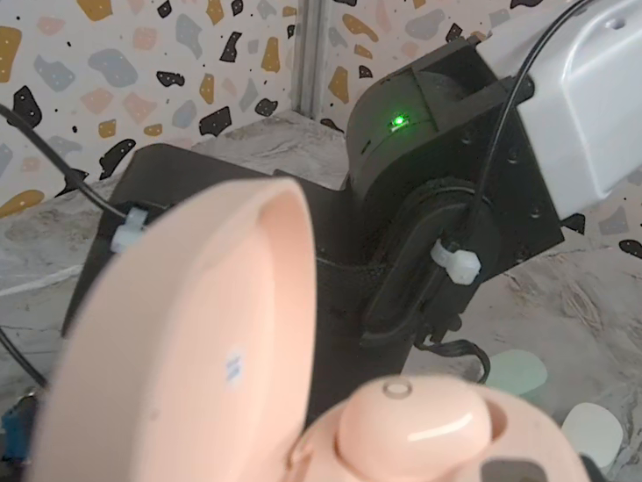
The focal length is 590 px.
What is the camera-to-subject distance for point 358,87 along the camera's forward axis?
2.977 feet

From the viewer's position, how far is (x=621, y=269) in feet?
2.094

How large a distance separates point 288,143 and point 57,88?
11.16 inches

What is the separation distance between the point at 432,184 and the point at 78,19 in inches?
22.12

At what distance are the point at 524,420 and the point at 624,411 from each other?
46.0 cm

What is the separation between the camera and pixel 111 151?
735mm

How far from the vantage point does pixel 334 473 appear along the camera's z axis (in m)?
0.083

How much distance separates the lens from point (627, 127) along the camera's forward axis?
0.598 feet

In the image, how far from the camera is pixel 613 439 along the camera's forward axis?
1.435 ft

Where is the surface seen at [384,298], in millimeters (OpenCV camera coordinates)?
(23, 18, 202)

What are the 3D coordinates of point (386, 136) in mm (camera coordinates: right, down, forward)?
(24, -35, 208)

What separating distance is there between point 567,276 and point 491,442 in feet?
1.934

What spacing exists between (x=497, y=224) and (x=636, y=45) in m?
0.072

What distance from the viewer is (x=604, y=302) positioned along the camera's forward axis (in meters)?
0.584

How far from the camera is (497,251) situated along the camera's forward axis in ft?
0.633

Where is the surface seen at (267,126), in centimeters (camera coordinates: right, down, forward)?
(-7.2, -15.6, 87.1)

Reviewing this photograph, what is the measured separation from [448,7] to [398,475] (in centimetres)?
78.0

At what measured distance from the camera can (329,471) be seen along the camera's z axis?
3.28 inches
